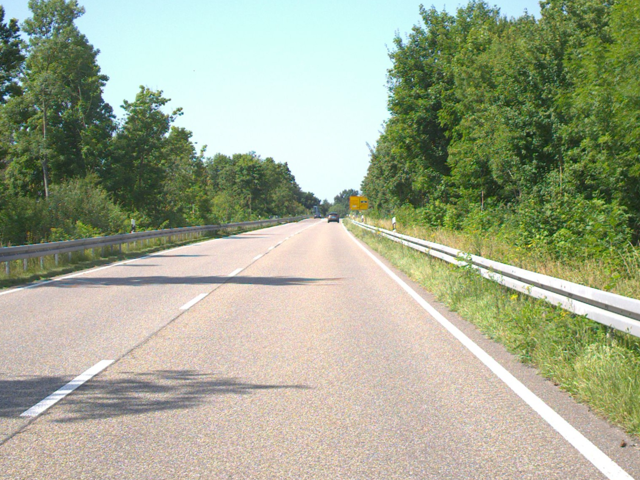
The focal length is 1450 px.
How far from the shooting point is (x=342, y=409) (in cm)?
1119

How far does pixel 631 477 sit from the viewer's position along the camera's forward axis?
8293 mm

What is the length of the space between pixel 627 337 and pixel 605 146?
2934 centimetres

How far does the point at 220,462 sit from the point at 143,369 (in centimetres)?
525

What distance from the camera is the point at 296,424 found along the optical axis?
10387mm

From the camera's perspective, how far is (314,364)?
47.3 ft

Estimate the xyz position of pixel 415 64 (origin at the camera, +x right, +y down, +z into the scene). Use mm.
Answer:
(5074, -9293, 77063)

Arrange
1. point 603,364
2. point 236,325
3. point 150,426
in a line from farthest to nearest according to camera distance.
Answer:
1. point 236,325
2. point 603,364
3. point 150,426

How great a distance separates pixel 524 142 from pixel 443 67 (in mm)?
29254

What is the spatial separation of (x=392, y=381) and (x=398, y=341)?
4024 millimetres

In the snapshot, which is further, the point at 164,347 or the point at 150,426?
the point at 164,347

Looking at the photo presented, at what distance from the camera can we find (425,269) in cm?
3284

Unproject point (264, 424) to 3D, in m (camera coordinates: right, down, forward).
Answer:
(-0.39, 1.30, 10.27)

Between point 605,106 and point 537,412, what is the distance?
28.3m

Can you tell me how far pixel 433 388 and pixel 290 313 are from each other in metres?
9.22

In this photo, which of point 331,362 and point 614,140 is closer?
point 331,362

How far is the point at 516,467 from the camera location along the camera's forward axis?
28.3 ft

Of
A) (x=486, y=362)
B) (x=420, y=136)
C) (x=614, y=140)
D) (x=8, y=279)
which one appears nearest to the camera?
(x=486, y=362)

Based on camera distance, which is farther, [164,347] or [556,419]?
[164,347]

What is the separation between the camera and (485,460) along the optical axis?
888cm

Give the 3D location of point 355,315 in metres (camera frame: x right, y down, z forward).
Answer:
(0.51, 1.09, 20.93)

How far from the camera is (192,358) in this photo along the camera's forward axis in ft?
49.0

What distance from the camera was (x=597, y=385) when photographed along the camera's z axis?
11.0 m
